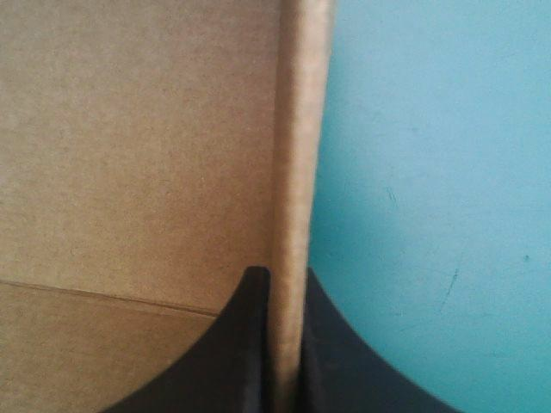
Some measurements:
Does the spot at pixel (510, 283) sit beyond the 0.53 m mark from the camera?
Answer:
No.
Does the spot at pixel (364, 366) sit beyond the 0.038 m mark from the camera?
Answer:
Yes.
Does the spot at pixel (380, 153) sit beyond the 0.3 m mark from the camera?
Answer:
No.
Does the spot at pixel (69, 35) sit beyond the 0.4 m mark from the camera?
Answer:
No.
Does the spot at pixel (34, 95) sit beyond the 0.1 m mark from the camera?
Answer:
Yes.
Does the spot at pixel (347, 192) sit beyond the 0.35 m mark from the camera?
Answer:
No.
